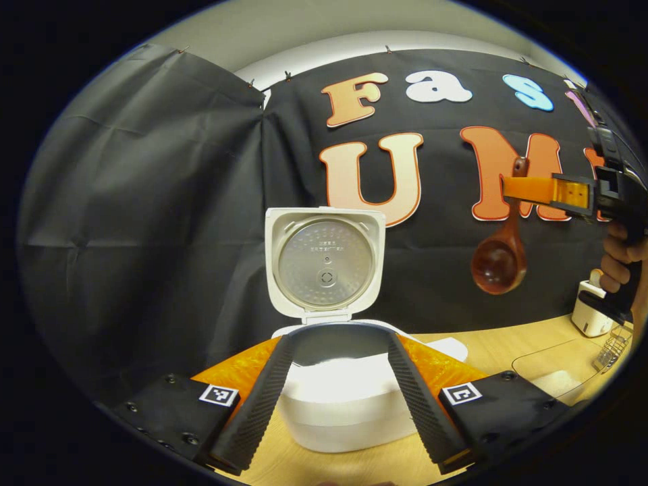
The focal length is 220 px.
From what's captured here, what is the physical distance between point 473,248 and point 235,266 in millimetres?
711

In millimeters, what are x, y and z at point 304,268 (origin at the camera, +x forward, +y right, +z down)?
(420, -38, 56)

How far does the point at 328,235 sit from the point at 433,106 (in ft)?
1.853

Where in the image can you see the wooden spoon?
(499,259)

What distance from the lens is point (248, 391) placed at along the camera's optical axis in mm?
74

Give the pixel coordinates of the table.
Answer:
(513, 347)

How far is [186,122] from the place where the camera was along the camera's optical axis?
52.4cm

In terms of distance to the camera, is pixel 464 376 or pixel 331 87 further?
pixel 331 87

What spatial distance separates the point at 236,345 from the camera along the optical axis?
58.6 centimetres

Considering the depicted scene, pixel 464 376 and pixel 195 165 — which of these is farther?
pixel 195 165

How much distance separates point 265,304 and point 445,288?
579mm

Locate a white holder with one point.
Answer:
(591, 310)

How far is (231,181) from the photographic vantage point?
2.283 ft

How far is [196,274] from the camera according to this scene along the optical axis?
54.8cm

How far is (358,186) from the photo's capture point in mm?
617

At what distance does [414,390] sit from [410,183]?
1.848 ft

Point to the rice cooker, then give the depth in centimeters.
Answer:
[337,398], 12.4 centimeters

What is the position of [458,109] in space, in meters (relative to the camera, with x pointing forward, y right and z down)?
(0.430, 0.393, -0.461)

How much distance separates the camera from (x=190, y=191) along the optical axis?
1.792 feet

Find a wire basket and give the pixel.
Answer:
(614, 347)

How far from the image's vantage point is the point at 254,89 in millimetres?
846
